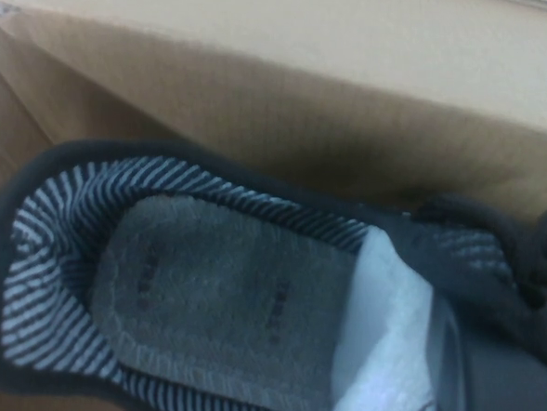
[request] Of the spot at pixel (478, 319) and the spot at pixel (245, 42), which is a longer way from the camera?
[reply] Between the spot at pixel (478, 319) and the spot at pixel (245, 42), the object deeper in the scene is the spot at pixel (245, 42).
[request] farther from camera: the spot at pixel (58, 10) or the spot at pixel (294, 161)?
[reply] Of the two, the spot at pixel (58, 10) and the spot at pixel (294, 161), the farther is the spot at pixel (294, 161).
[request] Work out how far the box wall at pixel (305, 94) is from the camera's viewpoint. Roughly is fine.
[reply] The box wall at pixel (305, 94) is at a depth of 16 cm.
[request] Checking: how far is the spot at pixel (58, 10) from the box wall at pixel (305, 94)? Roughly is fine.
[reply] The direct distance between the spot at pixel (58, 10) and the box wall at pixel (305, 94) works out to 7 cm.
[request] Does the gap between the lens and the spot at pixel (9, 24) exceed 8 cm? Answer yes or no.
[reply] Yes.
